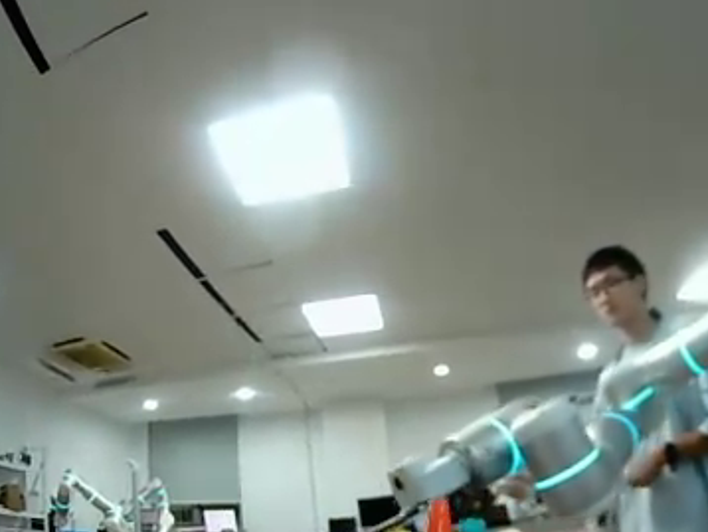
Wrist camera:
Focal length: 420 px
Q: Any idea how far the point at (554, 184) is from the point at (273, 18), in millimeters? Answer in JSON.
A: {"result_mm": 1781}
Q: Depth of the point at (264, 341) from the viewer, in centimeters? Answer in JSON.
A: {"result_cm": 378.7}
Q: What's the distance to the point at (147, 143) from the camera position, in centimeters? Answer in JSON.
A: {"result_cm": 182.1}
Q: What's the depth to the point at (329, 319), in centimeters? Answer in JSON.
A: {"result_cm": 347.2}
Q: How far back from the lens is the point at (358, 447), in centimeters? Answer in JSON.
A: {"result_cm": 473.5}
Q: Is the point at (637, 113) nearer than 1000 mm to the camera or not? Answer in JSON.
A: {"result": false}
